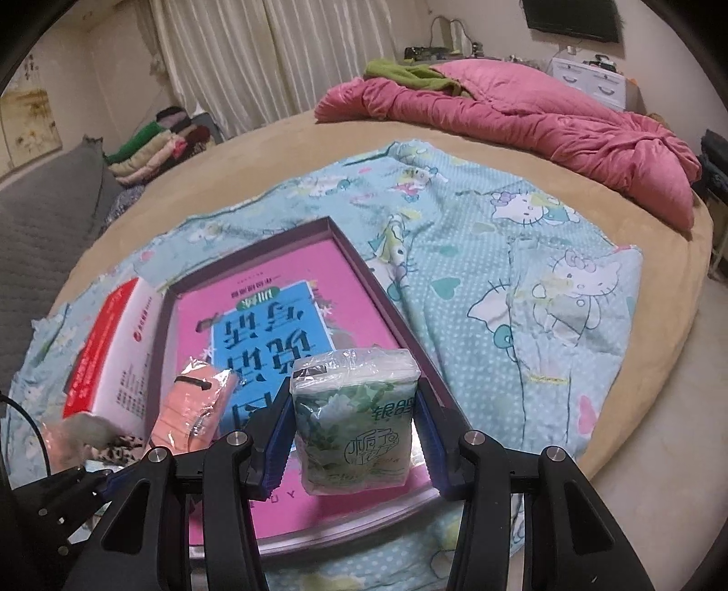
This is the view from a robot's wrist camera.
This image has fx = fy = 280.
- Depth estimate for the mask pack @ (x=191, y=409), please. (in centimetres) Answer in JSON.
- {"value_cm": 14.5}
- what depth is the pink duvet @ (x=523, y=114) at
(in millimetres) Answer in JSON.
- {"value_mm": 409}
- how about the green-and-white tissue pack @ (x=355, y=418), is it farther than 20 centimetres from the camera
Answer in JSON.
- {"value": false}
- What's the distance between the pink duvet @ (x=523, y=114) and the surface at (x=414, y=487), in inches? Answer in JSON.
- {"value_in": 26.3}
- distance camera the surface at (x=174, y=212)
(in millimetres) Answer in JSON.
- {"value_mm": 611}
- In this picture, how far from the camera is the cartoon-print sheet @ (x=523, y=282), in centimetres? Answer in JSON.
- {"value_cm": 22.5}
